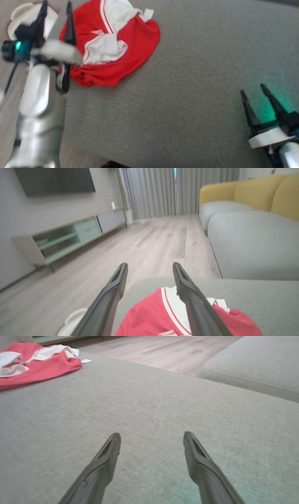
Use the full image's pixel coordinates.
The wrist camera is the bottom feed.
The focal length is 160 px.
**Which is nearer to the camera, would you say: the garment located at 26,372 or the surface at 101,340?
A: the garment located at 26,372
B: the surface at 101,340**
A

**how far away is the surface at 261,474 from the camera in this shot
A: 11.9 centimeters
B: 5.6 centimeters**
A

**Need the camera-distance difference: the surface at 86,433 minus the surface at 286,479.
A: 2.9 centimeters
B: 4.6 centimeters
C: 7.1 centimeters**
B

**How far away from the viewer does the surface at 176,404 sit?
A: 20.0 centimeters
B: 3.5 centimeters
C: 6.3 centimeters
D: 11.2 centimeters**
A

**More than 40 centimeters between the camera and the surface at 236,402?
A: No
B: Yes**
A

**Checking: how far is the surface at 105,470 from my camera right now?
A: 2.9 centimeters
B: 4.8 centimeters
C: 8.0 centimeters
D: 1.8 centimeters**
C

